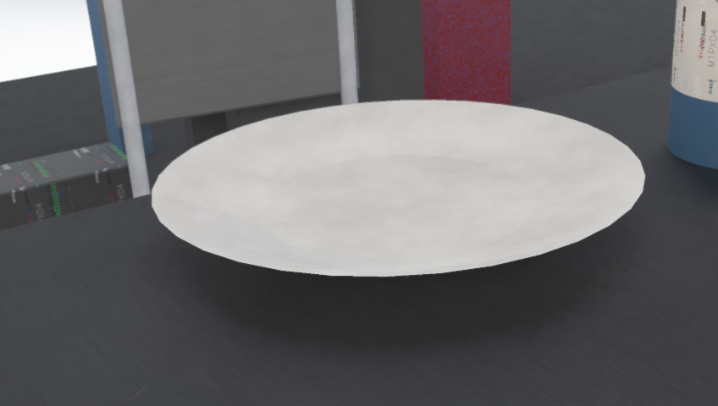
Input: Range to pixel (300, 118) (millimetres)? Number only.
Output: 630
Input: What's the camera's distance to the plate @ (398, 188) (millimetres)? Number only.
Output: 552
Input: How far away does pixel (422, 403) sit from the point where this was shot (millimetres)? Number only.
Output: 358
